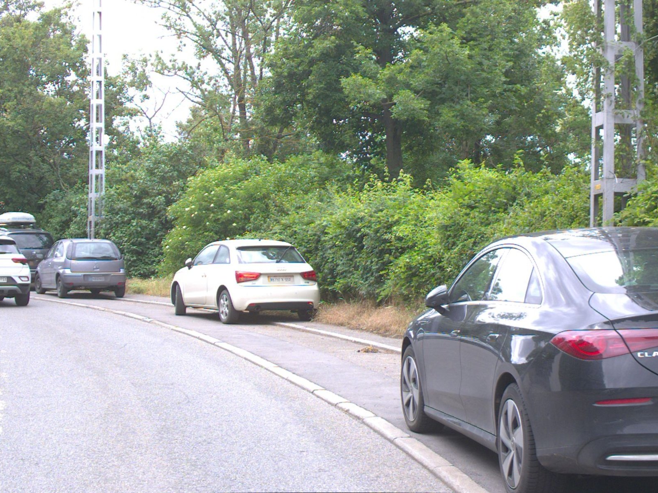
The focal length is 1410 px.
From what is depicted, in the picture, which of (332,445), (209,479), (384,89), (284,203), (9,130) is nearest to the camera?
(209,479)

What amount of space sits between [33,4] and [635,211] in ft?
123

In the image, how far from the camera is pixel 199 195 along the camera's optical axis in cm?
3559

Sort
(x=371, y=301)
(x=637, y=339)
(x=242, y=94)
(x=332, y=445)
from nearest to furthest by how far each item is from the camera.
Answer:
(x=637, y=339) → (x=332, y=445) → (x=371, y=301) → (x=242, y=94)

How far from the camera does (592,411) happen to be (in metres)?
6.65

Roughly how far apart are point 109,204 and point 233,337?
19.7m

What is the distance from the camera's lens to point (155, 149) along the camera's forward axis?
1590 inches

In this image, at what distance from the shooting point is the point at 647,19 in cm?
1349

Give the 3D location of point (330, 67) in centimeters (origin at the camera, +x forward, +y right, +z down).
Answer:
(2825, 2, -358)

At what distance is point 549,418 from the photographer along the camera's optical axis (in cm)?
701

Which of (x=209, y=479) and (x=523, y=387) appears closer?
(x=523, y=387)

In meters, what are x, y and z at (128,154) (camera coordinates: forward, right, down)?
(42.91, -6.11, -2.78)

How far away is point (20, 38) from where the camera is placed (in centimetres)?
4236

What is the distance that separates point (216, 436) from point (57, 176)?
107ft

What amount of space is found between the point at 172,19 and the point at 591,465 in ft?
137

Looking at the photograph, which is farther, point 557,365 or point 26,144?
point 26,144

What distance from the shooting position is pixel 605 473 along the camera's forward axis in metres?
6.70

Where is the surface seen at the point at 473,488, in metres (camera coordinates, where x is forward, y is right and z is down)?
(8.25, 0.85, 1.41)

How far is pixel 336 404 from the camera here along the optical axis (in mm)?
12702

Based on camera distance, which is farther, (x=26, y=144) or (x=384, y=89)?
(x=26, y=144)

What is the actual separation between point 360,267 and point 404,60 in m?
8.89

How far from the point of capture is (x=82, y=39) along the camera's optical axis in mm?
42715

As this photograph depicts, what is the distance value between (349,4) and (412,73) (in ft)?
6.67
